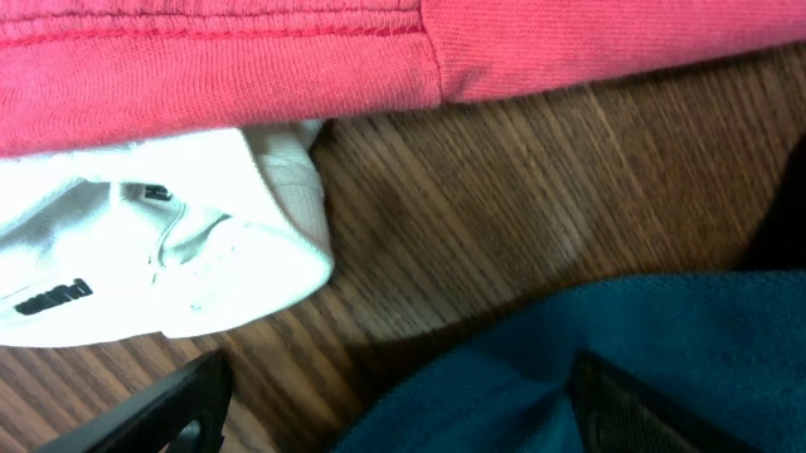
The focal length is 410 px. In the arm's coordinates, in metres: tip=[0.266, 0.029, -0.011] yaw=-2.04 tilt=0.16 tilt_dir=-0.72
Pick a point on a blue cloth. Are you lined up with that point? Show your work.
Blue cloth: at (700, 332)
Where the gripper would land: (397, 364)
Error right in the image: about 0.068 m
Error up in the image: about 0.012 m
Image right, in the arm's axes = (cos(yaw), sin(yaw)) = (cos(-2.04), sin(-2.04)) = (-0.452, -0.892)
Image up, in the arm's axes = (-sin(yaw), cos(yaw)) = (0.892, -0.452)
Move = error right * image right + error up * image up = 0.068 * (-0.452, -0.892) + 0.012 * (0.892, -0.452) = (-0.020, -0.066) m
New position = tip + move = (0.266, 0.029) + (-0.020, -0.066) = (0.246, -0.037) m
Distance to move = sqrt((-0.020)^2 + (-0.066)^2) = 0.069 m
Lined up (within 0.02 m)? 0.069 >= 0.02, so no
